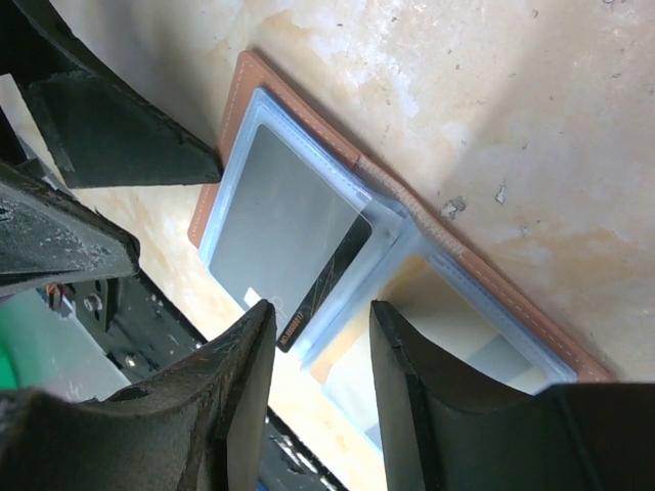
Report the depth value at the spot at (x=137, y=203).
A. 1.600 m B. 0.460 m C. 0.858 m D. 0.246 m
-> D. 0.246 m
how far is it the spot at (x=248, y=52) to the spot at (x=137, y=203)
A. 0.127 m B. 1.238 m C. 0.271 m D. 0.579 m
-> A. 0.127 m
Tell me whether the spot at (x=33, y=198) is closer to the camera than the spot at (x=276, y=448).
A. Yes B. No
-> A. Yes
